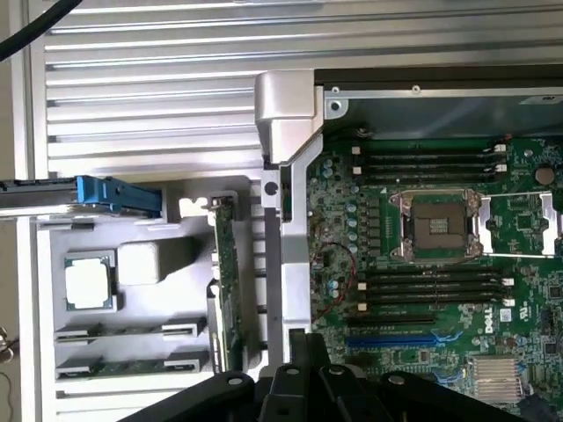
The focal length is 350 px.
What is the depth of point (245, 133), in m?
0.381
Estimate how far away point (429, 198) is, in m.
0.360
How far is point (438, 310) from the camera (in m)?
0.357
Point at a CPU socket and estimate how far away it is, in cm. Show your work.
Position in the image: (438, 228)
Edges: (401, 226), (475, 225)
Span in pixels = sqrt((475 - 401)^2 + (226 - 225)^2) = 74 px
Physical span ≈ 7.6 cm
Depth = focal length * physical span / span in pixels = 350 * 7.6 / 74 = 35.9 cm
